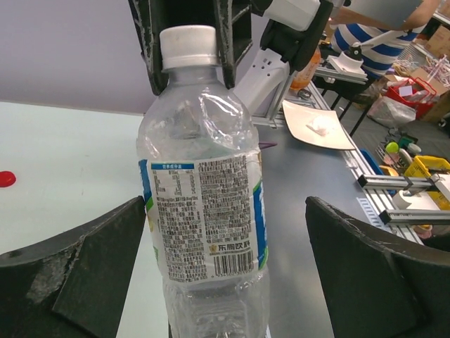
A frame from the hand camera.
Question: Left or right of the gripper: the large bottle at (199, 151)? Tell me briefly.
Answer: Easy: left.

Question: Where along the depth axis is the large bottle at (199, 151), counting from the camera? In inches, please. Tell me briefly.
Answer: Its depth is about 5.1 inches.

Question: What is the separation between the fingertips and the label at (205, 203)? In inches, please. Tell me briefly.
Answer: Roughly 0.7 inches.

